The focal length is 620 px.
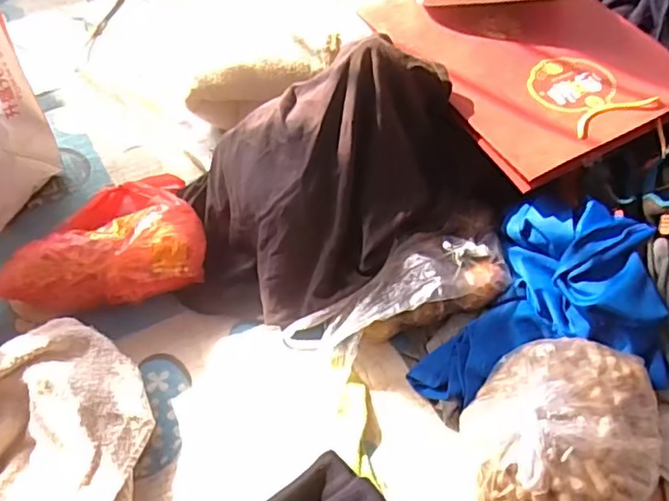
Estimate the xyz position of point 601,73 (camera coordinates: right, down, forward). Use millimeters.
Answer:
(332, -220, 768)

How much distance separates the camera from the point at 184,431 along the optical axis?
649 millimetres

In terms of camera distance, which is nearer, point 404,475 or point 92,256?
point 404,475

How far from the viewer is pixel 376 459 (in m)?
0.631

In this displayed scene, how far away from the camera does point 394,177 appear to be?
670 mm

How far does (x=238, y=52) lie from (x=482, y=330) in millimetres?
674

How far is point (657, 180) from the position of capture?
0.733 m

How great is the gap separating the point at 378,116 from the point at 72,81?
61.1cm

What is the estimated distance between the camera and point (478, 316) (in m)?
0.707

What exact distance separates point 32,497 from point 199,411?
0.567 ft

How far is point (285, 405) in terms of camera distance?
26.44 inches

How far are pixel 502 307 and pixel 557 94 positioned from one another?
26.9 cm

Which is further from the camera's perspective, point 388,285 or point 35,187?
point 35,187

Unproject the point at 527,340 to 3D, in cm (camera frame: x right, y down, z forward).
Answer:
(20.7, 9.7, 66.0)

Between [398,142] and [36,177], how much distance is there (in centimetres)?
49.4

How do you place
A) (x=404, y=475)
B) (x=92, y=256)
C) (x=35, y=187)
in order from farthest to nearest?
(x=35, y=187)
(x=92, y=256)
(x=404, y=475)

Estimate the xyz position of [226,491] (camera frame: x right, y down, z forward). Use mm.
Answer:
(-108, 240, 614)

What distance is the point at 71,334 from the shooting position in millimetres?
639

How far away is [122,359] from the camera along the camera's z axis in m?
0.650

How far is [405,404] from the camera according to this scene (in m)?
0.668

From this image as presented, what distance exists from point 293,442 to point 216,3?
34.79 inches

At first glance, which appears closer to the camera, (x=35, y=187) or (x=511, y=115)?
(x=511, y=115)

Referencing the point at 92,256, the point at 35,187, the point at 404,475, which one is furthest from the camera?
the point at 35,187
